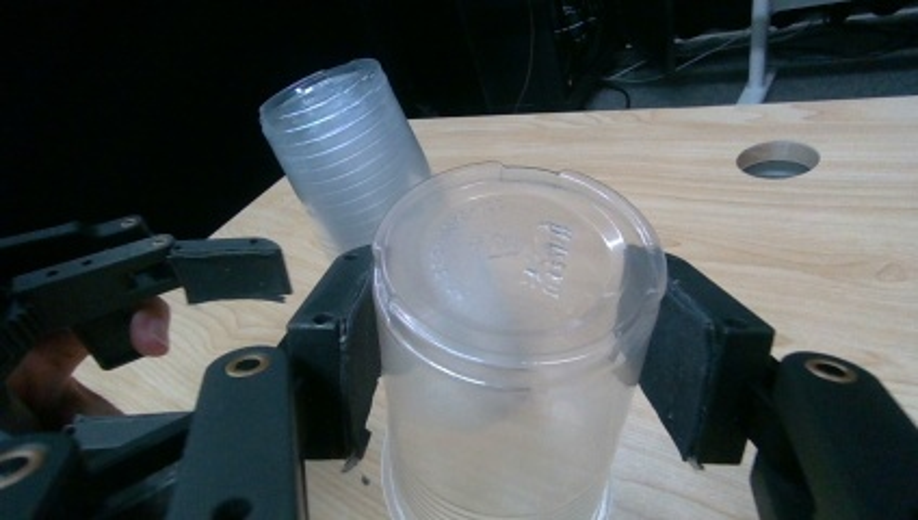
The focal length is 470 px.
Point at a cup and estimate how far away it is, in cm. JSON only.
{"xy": [336, 131], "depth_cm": 16.3}
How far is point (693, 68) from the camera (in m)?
1.747
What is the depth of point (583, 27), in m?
1.697
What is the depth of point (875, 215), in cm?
27.5
